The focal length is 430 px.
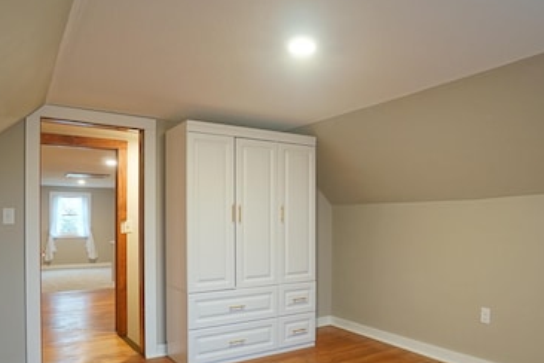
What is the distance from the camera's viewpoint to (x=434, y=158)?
3.43 meters

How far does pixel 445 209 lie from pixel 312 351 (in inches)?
69.5

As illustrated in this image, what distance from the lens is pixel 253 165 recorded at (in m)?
3.84

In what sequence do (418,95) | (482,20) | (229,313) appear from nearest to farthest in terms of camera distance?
(482,20), (418,95), (229,313)

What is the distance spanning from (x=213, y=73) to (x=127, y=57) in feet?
1.67

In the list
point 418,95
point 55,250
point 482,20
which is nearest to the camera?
point 482,20

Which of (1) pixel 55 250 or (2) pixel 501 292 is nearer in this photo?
(2) pixel 501 292

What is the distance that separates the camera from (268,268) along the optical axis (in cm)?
385

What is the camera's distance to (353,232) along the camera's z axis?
4675mm

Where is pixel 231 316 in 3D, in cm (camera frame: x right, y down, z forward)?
(-34, 115, 363)

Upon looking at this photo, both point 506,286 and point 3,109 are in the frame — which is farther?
point 506,286

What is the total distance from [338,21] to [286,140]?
200cm

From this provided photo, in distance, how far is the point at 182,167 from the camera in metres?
3.63

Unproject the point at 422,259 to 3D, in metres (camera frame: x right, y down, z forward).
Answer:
(1.40, 0.72, 3.89)

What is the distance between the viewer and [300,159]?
408cm

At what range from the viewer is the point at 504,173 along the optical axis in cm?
312

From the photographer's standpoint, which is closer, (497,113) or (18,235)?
(497,113)

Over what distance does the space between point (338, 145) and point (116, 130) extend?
199cm

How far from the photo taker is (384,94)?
3.14 metres

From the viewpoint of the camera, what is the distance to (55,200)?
440 inches

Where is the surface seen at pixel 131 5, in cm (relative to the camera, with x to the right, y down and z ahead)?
(-58, -73, 192)

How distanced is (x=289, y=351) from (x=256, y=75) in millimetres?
2487

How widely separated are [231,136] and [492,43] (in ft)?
7.02
